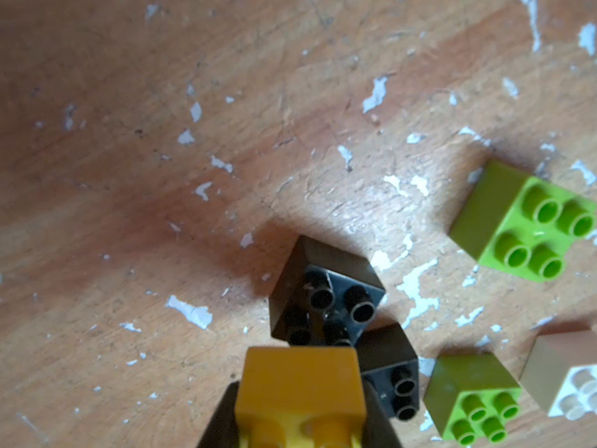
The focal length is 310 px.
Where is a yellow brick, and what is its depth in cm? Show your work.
Location: (299, 409)
Opposite edges: (237, 424), (363, 424)
Apparent size = 363 - 237 = 126 px
True size ~ 3.0 cm
Depth = focal length * true size / apparent size = 310 * 3.0 / 126 = 7.4 cm
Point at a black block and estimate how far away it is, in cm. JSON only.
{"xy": [329, 291], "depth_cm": 10.4}
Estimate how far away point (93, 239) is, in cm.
10.6
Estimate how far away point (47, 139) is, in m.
0.092
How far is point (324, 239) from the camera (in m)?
0.118
